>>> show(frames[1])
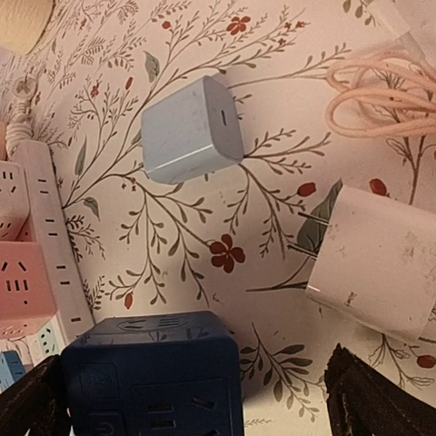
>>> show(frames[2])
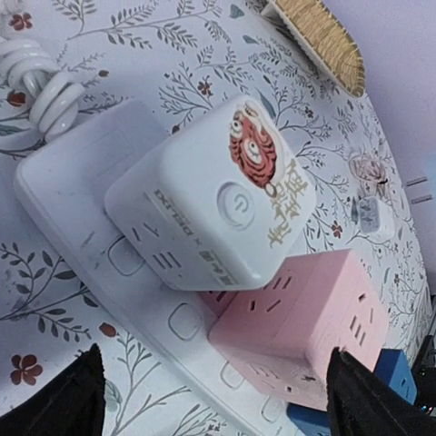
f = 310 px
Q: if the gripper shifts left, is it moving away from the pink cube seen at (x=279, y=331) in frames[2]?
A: yes
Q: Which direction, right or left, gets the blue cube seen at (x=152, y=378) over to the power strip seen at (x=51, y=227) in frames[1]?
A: left
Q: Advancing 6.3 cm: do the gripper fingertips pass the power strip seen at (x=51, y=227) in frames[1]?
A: no
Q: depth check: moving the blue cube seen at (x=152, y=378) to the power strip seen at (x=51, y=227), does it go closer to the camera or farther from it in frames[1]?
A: farther
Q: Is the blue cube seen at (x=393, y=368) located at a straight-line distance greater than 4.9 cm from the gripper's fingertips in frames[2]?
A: yes
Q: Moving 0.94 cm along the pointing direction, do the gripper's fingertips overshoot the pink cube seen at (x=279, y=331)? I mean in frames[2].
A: no
